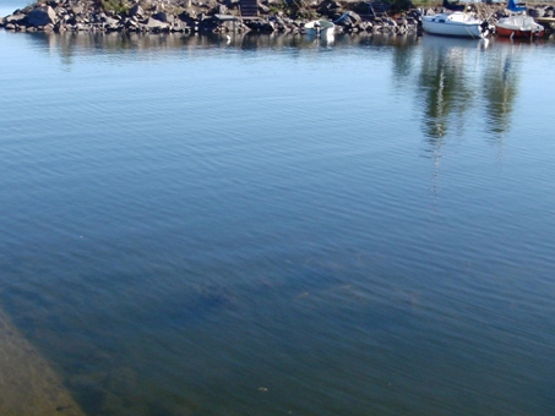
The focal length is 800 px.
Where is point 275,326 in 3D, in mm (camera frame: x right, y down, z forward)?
(-40, 1650, 11094)

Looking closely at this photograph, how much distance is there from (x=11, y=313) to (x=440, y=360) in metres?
6.03

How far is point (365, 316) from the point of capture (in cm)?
1147

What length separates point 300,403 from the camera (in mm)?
9143

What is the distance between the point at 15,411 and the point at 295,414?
3.17 meters

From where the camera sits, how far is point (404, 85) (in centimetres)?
3790

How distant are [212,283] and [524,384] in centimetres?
510

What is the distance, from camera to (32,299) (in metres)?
11.9

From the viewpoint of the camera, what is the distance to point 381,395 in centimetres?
932

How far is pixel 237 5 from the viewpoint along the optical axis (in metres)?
79.8

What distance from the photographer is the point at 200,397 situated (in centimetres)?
924

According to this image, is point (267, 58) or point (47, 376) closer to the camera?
point (47, 376)

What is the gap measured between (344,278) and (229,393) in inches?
161

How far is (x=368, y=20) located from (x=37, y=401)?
74849mm

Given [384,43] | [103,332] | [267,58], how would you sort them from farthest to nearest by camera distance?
[384,43] > [267,58] > [103,332]

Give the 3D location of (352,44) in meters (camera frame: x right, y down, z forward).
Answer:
(5.71, -12.58, 63.33)

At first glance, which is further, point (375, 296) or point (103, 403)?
point (375, 296)

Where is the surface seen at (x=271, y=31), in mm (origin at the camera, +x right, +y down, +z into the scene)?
(-626, -15788, 73102)

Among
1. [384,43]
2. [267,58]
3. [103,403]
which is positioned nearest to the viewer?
[103,403]

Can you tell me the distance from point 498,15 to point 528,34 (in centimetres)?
1123

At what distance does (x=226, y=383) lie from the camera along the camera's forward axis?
376 inches

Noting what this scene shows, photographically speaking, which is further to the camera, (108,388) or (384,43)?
(384,43)

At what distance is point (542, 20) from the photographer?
250 feet
